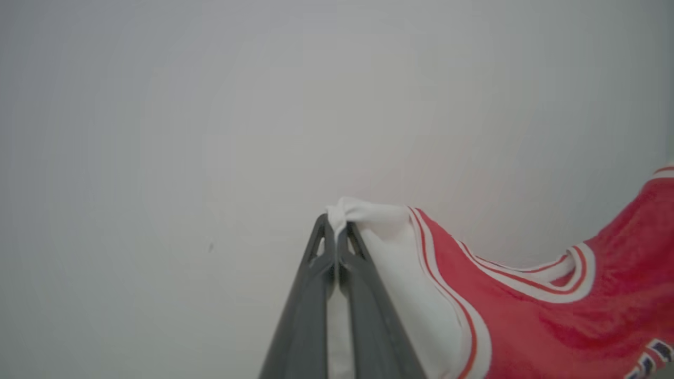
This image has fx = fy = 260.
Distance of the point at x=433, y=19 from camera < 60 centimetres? Yep
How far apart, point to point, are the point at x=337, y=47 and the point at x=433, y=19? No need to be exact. 14 centimetres
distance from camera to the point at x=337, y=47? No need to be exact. 34 centimetres
